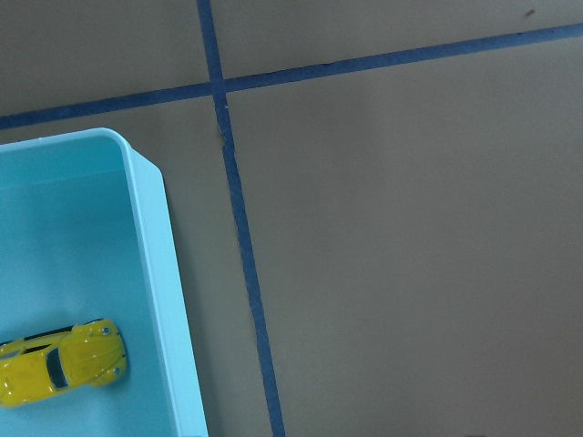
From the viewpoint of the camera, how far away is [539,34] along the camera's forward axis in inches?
13.80

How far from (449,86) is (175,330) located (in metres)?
0.287

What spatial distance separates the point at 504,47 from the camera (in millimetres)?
349

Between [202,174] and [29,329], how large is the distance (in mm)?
185

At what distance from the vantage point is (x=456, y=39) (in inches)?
13.67

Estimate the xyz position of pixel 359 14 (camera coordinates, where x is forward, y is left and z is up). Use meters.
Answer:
(0.343, -0.054, 0.165)

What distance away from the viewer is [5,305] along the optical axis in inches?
13.12

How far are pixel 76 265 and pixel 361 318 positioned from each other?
0.767ft

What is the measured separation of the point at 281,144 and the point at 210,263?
4.45 inches

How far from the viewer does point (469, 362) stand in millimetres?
354

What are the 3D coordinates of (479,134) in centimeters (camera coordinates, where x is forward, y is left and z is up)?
(35.0, -15.5, 6.9)

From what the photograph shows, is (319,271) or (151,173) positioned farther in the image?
(319,271)

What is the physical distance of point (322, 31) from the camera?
1.121 feet

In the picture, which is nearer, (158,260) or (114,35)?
(158,260)

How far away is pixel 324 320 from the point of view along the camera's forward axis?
34.8 cm

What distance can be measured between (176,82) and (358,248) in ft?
0.653

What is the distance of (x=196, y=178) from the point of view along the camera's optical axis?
0.340m

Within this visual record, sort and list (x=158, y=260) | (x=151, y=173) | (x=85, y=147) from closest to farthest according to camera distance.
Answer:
1. (x=85, y=147)
2. (x=158, y=260)
3. (x=151, y=173)

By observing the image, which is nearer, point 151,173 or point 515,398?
point 151,173

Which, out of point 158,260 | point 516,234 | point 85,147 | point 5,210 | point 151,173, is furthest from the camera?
point 516,234

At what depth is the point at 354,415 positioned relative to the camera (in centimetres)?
35.1

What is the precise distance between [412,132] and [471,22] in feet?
0.341

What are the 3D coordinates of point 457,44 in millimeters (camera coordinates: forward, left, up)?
(347, -136, 143)
